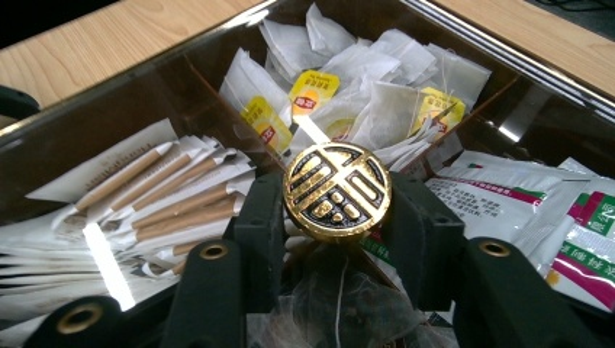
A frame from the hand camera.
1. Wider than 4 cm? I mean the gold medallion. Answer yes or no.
no
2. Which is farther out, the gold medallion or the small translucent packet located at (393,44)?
the small translucent packet
